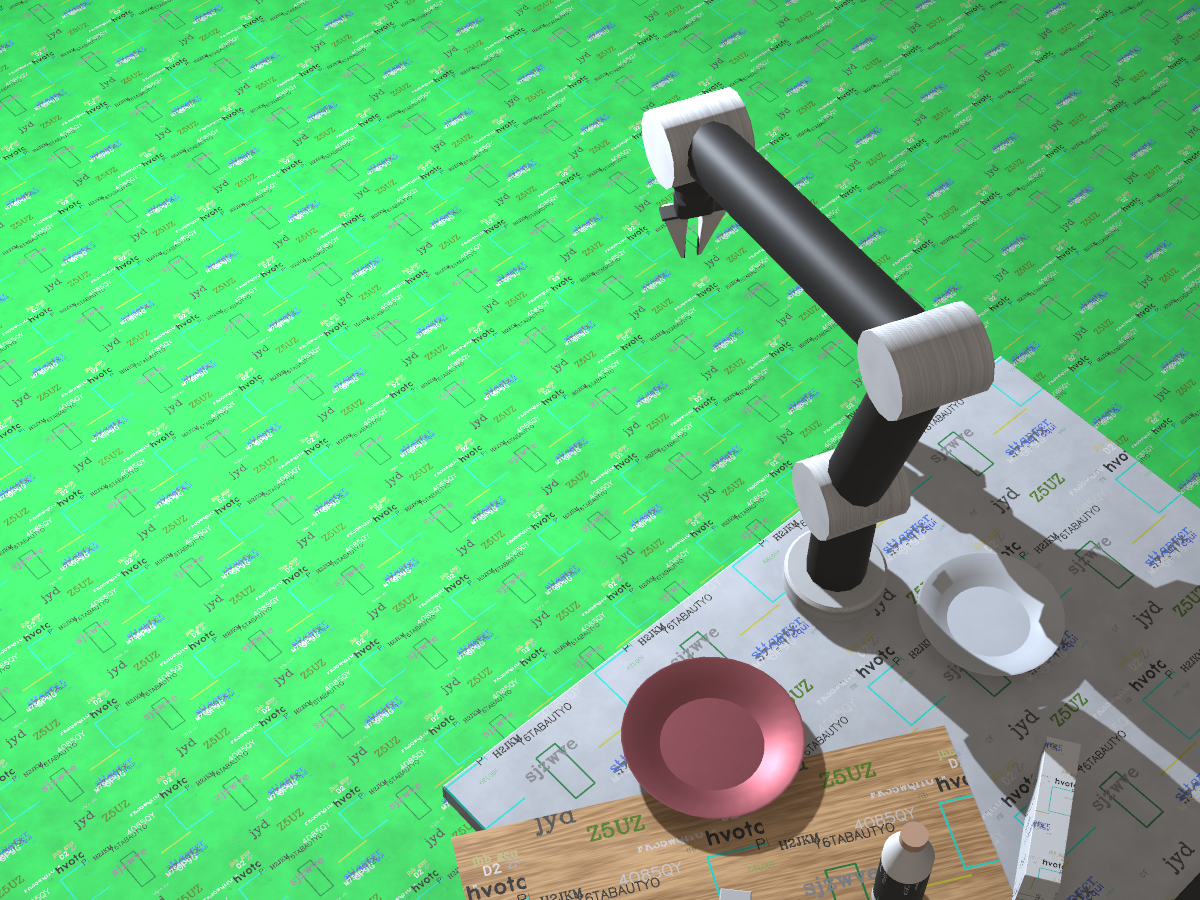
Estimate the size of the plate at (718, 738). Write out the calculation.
True span ≈ 21.3 cm
Endpoints: (621, 738), (804, 738)
Span in the image = 804 - 621 = 183 px
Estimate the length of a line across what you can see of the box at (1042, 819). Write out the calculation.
True span ≈ 4.9 cm
Endpoints: (1025, 817), (1069, 824)
Span in the image = sqrt((1069 - 1025)^2 + (824 - 817)^2) = 45 px
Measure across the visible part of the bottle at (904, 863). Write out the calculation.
True span ≈ 5.5 cm
Endpoints: (881, 857), (931, 870)
Span in the image = sqrt((931 - 881)^2 + (870 - 857)^2) = 52 px
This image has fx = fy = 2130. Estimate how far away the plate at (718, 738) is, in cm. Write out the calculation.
Depth = focal length * true span / span in the image = 2130 * 21.3 / 183 = 247.9 cm
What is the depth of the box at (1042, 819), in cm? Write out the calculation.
Depth = focal length * true span / span in the image = 2130 * 4.9 / 45 = 231.9 cm
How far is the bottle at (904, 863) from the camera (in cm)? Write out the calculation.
Depth = focal length * true span / span in the image = 2130 * 5.5 / 52 = 225.3 cm
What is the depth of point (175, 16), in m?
4.494
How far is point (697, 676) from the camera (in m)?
2.530
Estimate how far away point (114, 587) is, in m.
3.625
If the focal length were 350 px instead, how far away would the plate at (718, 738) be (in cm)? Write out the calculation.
Depth = focal length * true span / span in the image = 350 * 21.3 / 183 = 40.7 cm
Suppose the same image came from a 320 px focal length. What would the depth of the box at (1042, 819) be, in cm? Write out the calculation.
Depth = focal length * true span / span in the image = 320 * 4.9 / 45 = 34.8 cm
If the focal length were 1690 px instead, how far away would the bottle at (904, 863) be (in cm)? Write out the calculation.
Depth = focal length * true span / span in the image = 1690 * 5.5 / 52 = 178.8 cm
